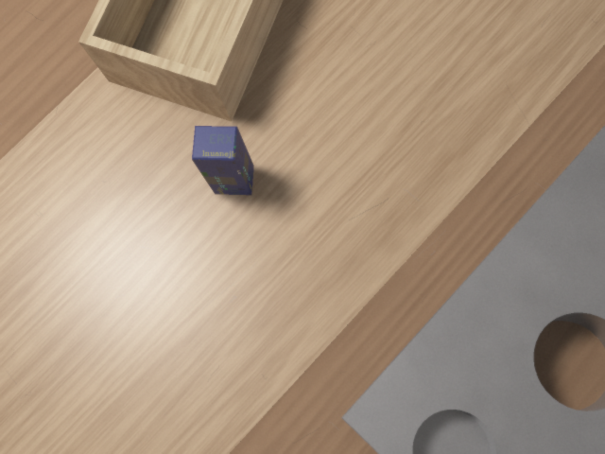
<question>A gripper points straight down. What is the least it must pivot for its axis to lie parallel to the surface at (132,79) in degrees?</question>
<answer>0°</answer>
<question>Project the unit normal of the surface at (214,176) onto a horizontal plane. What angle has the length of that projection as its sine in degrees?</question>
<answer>90°</answer>
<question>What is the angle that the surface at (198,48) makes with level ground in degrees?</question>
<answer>0°</answer>
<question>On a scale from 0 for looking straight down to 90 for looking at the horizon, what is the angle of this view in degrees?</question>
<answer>15°</answer>
